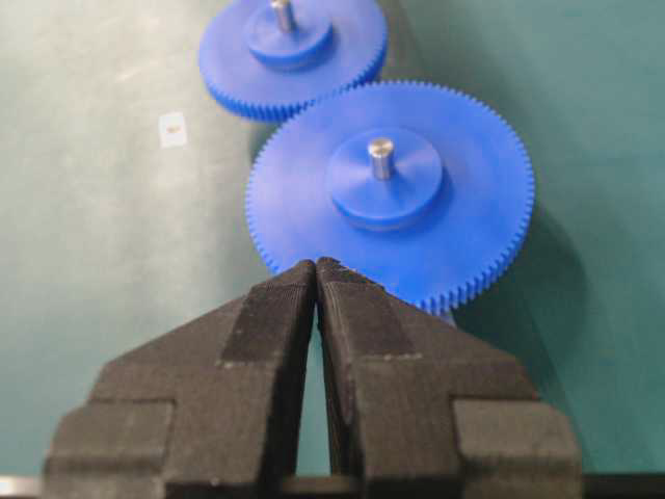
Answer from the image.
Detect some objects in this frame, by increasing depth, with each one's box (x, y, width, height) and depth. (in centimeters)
- metal shaft: [368, 137, 27, 43], 32.4 cm
- blue plastic gear: [245, 82, 290, 233], 33.3 cm
- blue plastic gear: [198, 0, 190, 122], 40.8 cm

